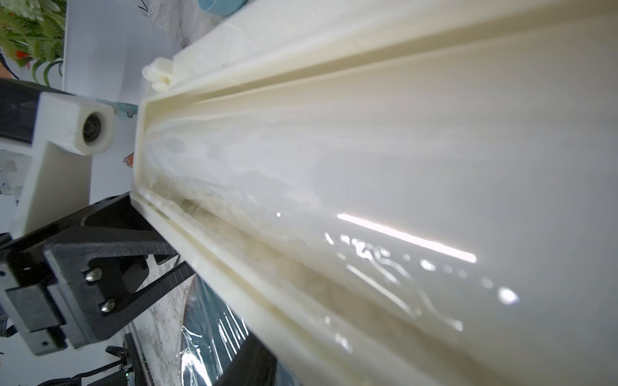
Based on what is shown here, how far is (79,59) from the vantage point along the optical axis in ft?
0.766

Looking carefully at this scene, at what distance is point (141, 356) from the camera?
16.02 inches

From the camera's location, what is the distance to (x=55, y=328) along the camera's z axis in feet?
0.367

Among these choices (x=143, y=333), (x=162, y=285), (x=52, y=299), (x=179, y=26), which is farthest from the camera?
(x=143, y=333)

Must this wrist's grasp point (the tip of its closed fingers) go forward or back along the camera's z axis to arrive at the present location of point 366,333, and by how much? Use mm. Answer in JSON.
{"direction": "back", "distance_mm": 18}

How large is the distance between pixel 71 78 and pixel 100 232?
0.240 meters

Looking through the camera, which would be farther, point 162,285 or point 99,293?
point 162,285

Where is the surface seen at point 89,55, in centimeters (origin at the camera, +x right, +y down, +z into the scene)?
(-24.3, -13.9, 23.8)

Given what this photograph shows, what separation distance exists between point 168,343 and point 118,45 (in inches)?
14.86

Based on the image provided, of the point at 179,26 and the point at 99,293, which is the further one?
the point at 179,26

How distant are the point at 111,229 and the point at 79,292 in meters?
0.031

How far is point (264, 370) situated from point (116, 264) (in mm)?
116

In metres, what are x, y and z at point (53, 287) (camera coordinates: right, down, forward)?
(-0.122, 0.042, 0.103)

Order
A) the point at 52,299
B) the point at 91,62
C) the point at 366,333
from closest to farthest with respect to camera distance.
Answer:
the point at 366,333 < the point at 52,299 < the point at 91,62

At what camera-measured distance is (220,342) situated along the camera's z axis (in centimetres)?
17.8

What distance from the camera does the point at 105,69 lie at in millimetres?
252

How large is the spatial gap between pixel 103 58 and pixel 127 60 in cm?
2.2

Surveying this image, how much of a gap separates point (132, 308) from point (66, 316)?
2.7 cm

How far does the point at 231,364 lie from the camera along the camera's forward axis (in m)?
0.064

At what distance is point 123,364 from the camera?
412 millimetres

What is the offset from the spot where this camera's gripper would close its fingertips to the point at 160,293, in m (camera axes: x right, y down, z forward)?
(-0.096, 0.010, 0.042)

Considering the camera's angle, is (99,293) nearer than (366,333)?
No

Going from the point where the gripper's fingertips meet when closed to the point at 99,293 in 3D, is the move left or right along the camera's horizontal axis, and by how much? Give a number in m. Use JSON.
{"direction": "left", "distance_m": 0.112}

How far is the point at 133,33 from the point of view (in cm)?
26.3

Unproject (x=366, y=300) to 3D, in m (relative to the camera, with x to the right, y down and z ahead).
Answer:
(0.025, 0.045, 0.095)

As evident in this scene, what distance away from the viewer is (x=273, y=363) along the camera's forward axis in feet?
0.217

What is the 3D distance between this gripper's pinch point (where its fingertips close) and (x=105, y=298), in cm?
11.3
